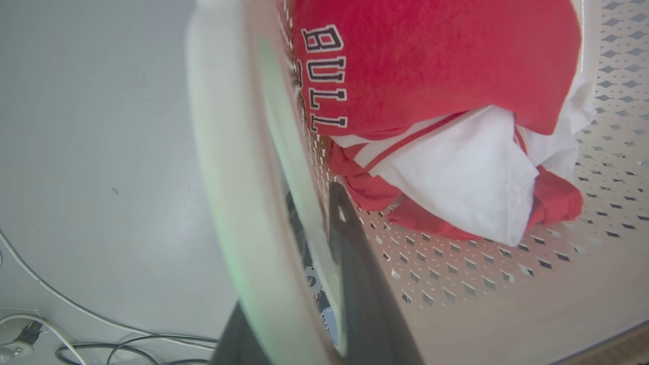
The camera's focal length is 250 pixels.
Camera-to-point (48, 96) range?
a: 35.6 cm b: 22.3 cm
a
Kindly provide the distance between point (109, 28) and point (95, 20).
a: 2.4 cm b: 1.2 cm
a
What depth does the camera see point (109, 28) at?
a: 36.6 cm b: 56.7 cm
a
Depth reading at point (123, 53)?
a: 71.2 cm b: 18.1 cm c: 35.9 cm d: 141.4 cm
c
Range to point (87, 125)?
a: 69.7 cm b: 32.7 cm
b
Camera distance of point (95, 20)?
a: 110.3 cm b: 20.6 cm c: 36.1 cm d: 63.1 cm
c
